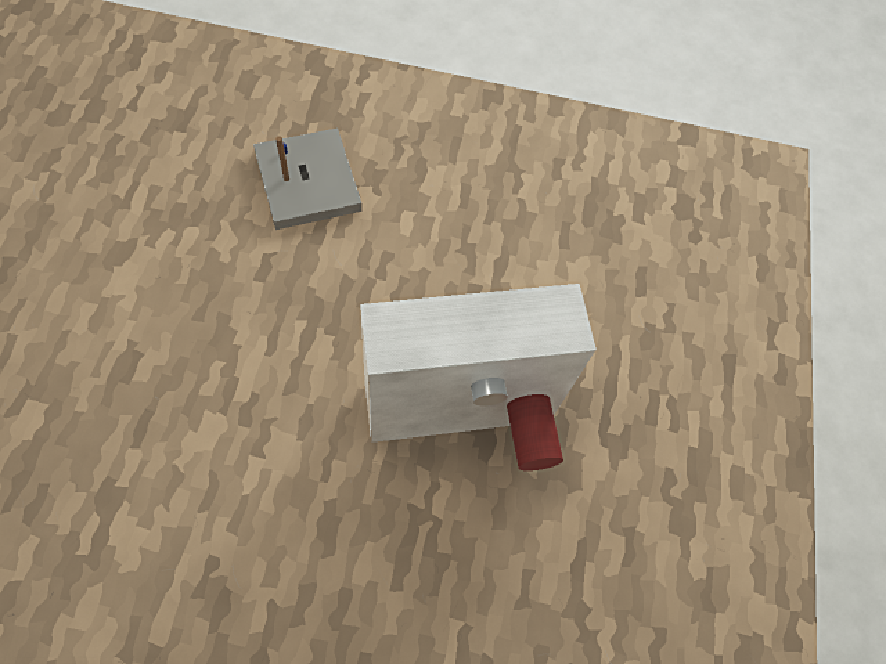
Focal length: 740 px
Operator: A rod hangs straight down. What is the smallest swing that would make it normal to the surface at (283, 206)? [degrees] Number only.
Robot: 0
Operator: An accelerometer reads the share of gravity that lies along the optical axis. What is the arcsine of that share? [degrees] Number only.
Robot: 64
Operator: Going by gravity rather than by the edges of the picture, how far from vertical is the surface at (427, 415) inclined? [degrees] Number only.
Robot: 0
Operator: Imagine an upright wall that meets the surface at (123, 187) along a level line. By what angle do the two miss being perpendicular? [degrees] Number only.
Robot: 0
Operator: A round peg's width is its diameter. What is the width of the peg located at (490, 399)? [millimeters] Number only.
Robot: 24
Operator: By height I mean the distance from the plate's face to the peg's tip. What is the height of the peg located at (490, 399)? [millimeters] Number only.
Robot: 12
